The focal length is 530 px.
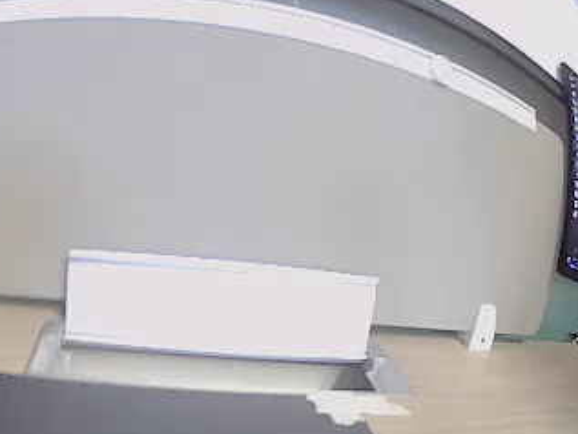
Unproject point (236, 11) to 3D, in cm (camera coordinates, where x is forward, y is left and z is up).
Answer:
(44.4, 3.7, 20.1)

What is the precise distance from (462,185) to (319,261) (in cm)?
20.1

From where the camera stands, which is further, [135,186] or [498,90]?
[498,90]

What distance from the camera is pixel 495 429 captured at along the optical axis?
0.404 meters

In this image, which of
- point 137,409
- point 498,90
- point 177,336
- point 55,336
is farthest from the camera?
point 498,90

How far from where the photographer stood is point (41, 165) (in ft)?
1.424

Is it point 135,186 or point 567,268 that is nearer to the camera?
point 135,186

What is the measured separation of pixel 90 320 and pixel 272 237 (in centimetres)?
19.3

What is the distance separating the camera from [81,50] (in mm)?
417

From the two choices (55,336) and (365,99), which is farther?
(365,99)

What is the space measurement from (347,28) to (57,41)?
28.2 cm

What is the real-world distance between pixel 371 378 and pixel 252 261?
17.0 cm

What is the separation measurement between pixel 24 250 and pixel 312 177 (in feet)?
0.946

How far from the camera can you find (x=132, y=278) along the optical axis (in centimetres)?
46.5

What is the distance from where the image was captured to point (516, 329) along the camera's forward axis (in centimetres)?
63.1

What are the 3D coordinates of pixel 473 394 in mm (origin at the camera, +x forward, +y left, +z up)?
(469, -207, -171)

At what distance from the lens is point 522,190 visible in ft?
1.892

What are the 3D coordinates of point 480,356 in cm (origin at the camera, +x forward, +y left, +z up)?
(57.7, -25.7, -16.0)

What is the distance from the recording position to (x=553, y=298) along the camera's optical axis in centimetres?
69.4

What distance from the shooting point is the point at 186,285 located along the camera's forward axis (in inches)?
18.89

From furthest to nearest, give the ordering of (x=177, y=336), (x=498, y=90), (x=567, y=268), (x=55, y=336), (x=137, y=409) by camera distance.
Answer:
(x=567, y=268)
(x=498, y=90)
(x=177, y=336)
(x=55, y=336)
(x=137, y=409)

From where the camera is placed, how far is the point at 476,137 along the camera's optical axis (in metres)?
0.540

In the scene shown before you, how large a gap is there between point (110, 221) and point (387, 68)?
1.067 ft
